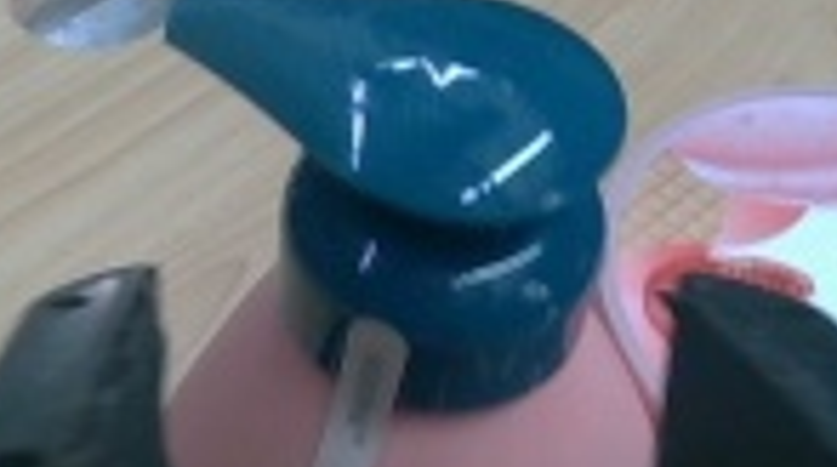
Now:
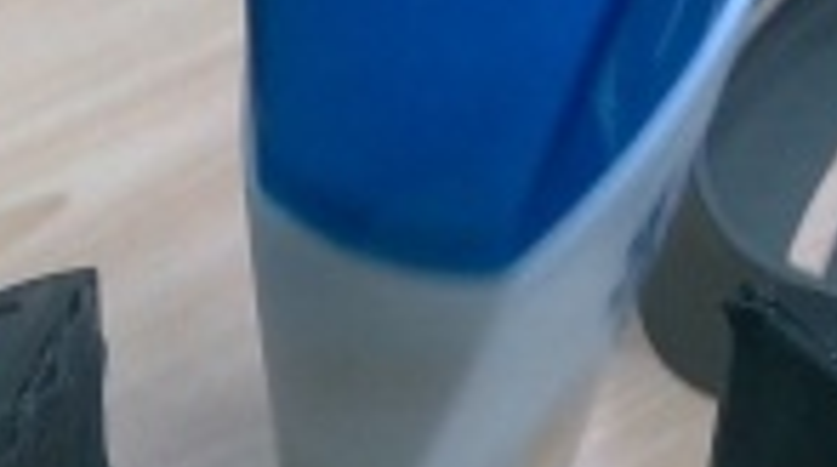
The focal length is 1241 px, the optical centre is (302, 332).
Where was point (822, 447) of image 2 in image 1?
on the gripper
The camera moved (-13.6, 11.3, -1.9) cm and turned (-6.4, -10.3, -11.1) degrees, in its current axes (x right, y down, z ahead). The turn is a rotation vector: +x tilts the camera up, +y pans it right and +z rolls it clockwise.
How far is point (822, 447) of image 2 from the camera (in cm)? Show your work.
Same point in image 1: it moves with the camera, so can't triangulate
Estimated depth ~ 8.9 cm
